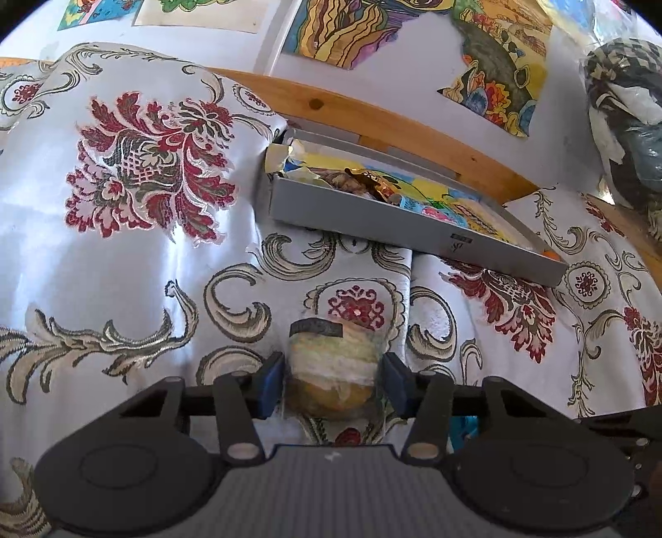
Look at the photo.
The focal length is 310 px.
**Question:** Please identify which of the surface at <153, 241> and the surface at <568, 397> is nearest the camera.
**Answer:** The surface at <153, 241>.

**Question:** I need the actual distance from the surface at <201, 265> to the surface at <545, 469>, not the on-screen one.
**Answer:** 20.3cm.

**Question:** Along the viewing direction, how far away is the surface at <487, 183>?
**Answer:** 49.5cm.

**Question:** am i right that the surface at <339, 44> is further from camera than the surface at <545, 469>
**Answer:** Yes.

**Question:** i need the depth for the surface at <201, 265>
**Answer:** 18.9cm.

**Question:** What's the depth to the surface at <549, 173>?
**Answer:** 56.8cm.

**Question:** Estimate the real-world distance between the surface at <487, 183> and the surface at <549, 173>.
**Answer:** 26.0cm.

